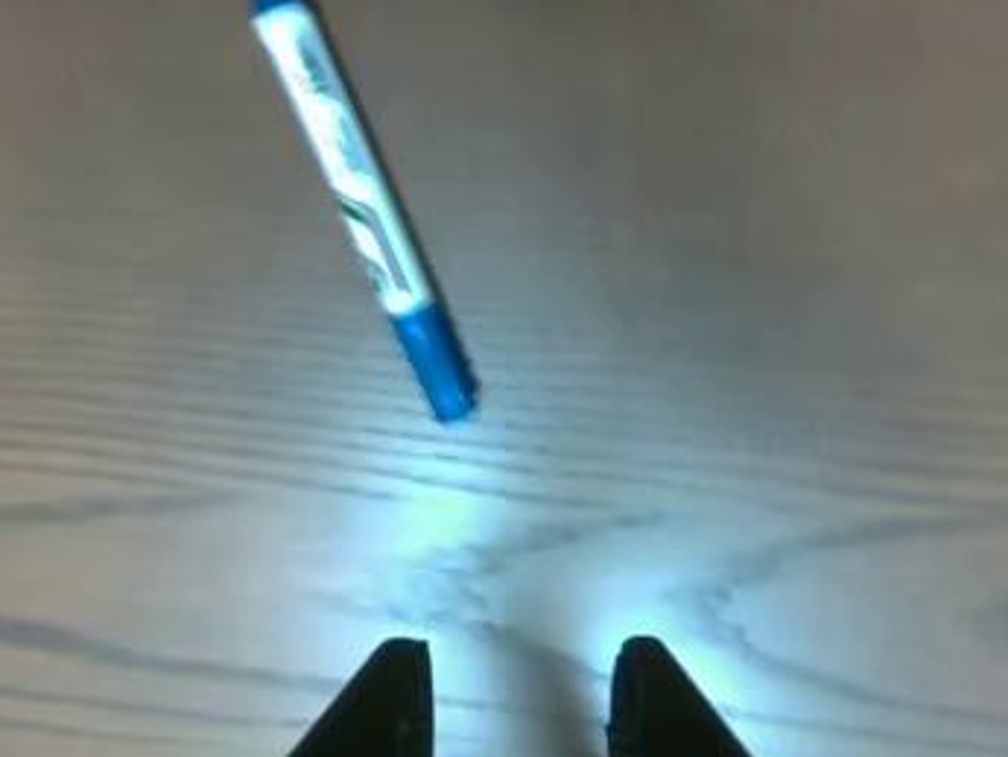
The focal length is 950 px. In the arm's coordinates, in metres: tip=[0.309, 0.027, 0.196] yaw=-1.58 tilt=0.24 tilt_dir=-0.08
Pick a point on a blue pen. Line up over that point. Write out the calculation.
Blue pen: at (287, 24)
Going straight down, the gripper lands at: (499, 315)
Gap right in the image ~ -0.061 m
Gap up in the image ~ 0.085 m
Image right, in the arm's axes = (cos(yaw), sin(yaw)) = (cos(-1.58), sin(-1.58)) = (-0.009, -1.000)
Image up, in the arm's axes = (-sin(yaw), cos(yaw)) = (1.000, -0.009)
Move = gap right * image right + gap up * image up = -0.061 * (-0.009, -1.000) + 0.085 * (1.000, -0.009) = (0.086, 0.060) m
Target = tip + move = (0.309, 0.027) + (0.086, 0.060) = (0.395, 0.087) m
Distance to move = sqrt(0.086**2 + 0.060**2) = 0.105 m
Already lined up (within 0.02 m)? 0.105 >= 0.02, so no
